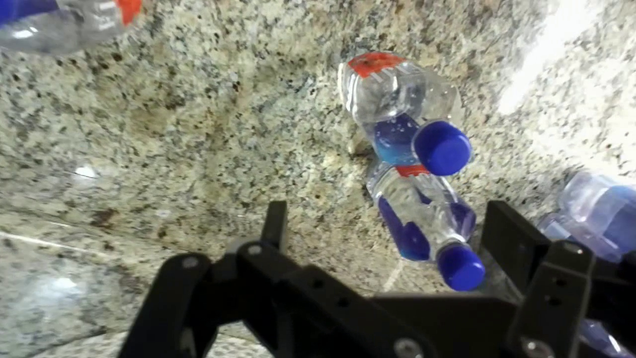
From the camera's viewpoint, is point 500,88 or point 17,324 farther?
point 500,88

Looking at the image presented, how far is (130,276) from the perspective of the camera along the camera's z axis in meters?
0.305

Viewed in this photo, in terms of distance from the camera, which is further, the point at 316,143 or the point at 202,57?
the point at 316,143

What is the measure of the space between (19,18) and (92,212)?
0.667ft

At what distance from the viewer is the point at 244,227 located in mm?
416

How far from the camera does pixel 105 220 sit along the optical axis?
13.24 inches

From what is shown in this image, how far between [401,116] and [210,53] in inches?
7.48

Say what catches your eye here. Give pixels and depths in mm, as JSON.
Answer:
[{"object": "red-orange label", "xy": [375, 63], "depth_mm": 307}]

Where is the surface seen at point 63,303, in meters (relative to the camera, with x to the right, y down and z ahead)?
(-0.216, 0.104, 0.307)

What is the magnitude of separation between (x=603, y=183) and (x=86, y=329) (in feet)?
1.919

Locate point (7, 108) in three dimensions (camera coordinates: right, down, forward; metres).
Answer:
(-0.290, -0.067, 0.338)

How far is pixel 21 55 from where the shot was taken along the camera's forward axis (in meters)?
0.319

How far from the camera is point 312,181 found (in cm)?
42.2

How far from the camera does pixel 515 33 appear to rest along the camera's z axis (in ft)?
1.221

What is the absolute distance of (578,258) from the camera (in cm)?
11.0

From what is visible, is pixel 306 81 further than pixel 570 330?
Yes

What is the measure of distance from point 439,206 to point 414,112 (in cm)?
9.0

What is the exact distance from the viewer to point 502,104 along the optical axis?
0.408 metres
